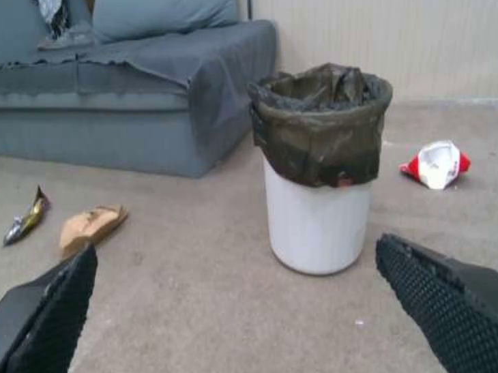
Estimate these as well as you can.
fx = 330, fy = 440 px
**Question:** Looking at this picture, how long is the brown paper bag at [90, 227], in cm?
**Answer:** ~18.1 centimetres.

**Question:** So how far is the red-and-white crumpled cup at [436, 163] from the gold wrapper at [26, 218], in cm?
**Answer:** ~107.8 centimetres.

